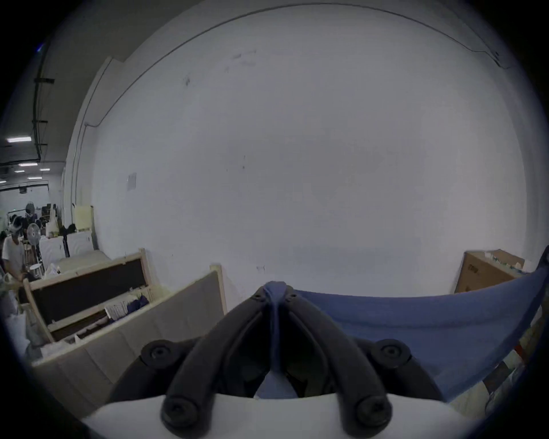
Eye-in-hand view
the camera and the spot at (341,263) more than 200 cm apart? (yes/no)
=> No.
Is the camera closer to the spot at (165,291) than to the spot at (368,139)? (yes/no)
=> No.
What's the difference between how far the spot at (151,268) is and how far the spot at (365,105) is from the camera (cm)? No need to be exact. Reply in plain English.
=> 57 cm.
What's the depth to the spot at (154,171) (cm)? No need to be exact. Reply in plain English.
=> Depth: 102 cm.
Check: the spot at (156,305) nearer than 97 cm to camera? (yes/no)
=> Yes.
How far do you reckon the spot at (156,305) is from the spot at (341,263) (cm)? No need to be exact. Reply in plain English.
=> That's roughly 84 cm.
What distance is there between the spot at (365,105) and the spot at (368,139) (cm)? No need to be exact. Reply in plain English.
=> ~20 cm
